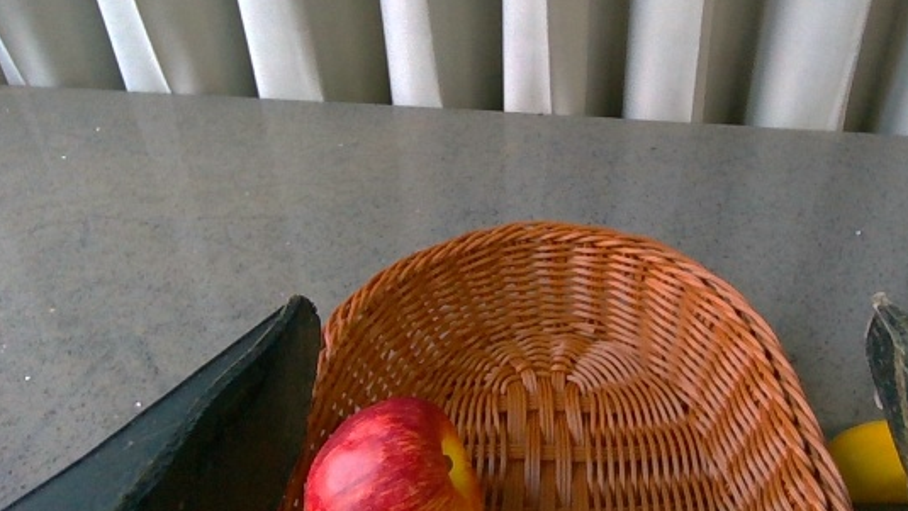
Is the red apple located at (x=389, y=489) sitting left or right of the fingertips? -> left
How far ahead of the fingertips, in the direction they point, is the red apple located at (x=389, y=489) (cm)? Digits only. -> 8.0
